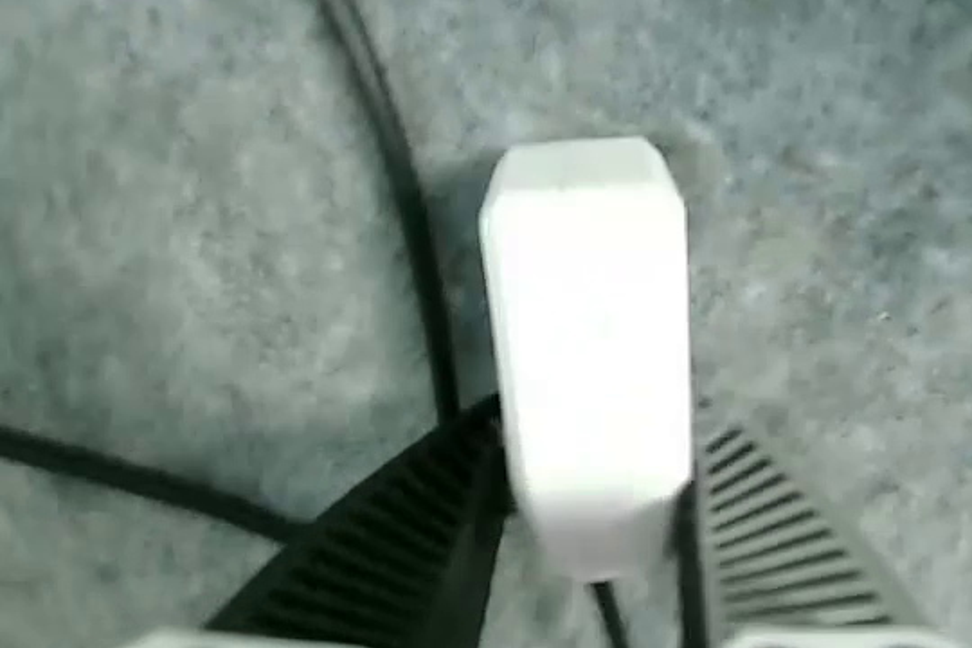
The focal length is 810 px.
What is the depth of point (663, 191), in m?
0.087
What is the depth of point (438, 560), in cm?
9.5
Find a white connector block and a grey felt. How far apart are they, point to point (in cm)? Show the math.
White connector block: pixel (582, 220), depth ≈ 8.8 cm
Grey felt: pixel (882, 60), depth ≈ 9.8 cm
Gap across the image ≈ 4.2 cm
Depth gap = 9.8 - 8.8 = 1.0 cm
Total distance = √(gap across the image² + depth gap²) = √(4.2² + 1.0²) = 4.3 cm
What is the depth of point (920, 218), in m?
0.106
